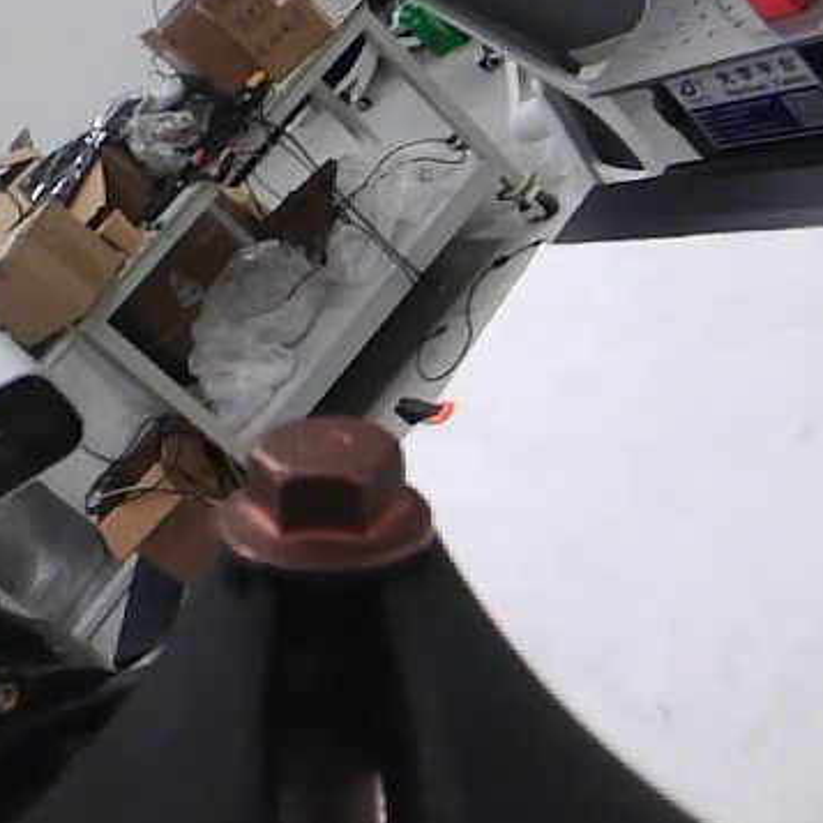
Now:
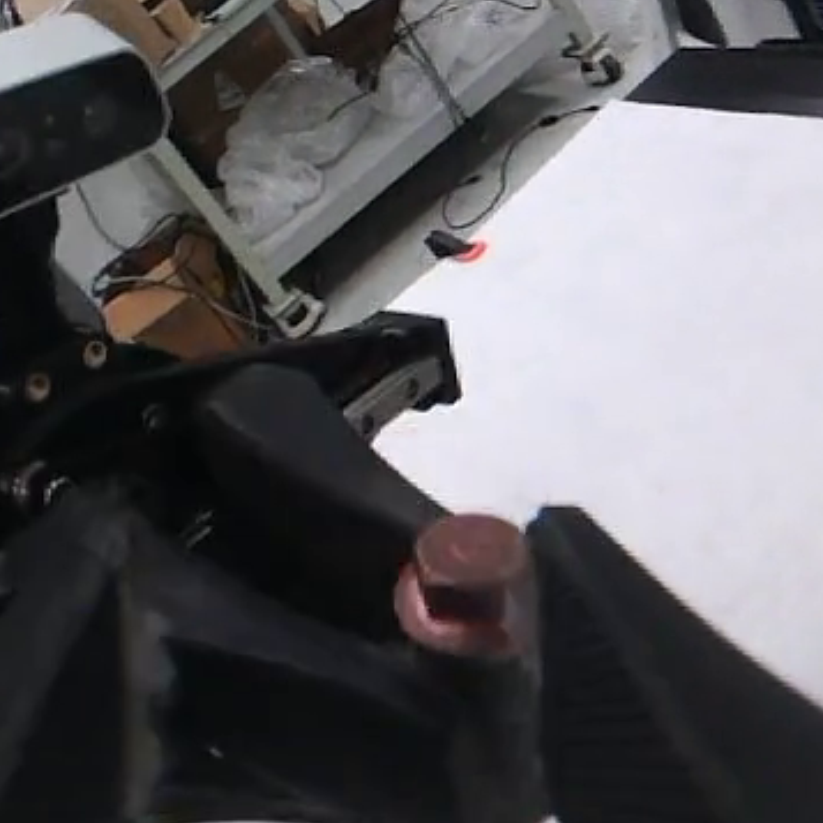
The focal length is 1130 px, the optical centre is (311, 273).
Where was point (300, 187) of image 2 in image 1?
[273, 369]
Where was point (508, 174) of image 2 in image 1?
[472, 318]
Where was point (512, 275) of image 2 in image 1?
[484, 430]
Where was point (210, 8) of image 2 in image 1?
[152, 216]
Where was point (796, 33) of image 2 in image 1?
[696, 154]
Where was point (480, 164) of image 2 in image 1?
[443, 314]
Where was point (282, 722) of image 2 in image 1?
moved
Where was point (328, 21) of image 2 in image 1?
[268, 207]
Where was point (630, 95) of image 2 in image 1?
[560, 236]
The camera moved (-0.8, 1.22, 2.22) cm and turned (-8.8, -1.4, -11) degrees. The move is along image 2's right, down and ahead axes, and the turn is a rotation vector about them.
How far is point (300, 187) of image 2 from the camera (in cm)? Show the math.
In image 1: (273, 369)
Lens distortion: small
Without the rotation = (273, 369) rotated by (8.8, 1.4, 11) degrees = (300, 190)
Disparity in y = 190 - 187 = 3 px, too small to triangulate
Depth ~ 284.4 cm
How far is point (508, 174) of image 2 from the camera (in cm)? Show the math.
In image 1: (472, 318)
Lens distortion: small
Without the rotation = (472, 318) rotated by (8.8, 1.4, 11) degrees = (506, 178)
Disparity in y = 178 - 174 = 4 px, too small to triangulate
Depth ~ 263.3 cm
